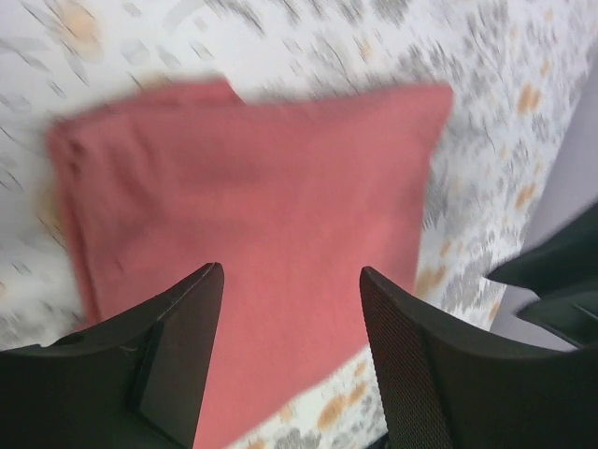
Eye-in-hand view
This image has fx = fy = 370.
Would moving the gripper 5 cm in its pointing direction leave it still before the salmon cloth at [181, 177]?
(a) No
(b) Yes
a
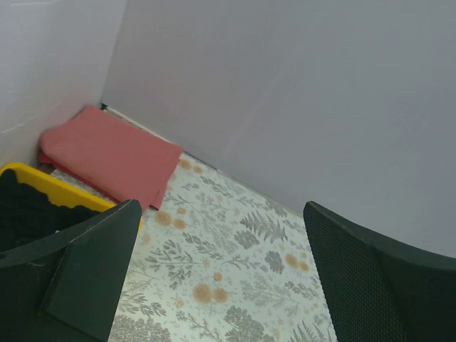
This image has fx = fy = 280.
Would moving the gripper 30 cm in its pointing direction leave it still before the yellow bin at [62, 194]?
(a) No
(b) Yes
a
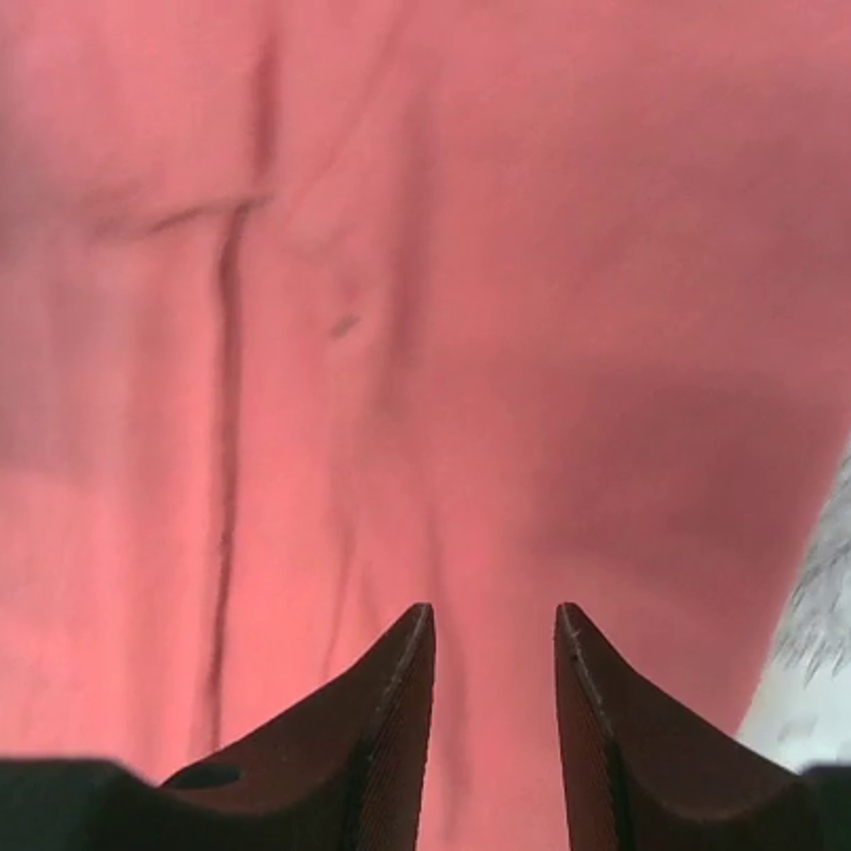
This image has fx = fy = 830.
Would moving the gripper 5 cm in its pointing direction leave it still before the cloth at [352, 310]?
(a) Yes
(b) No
a
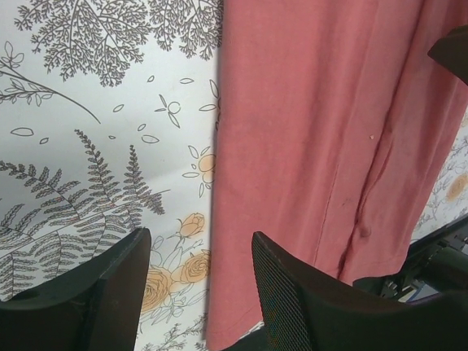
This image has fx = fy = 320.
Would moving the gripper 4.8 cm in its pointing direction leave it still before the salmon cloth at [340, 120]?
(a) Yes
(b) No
a
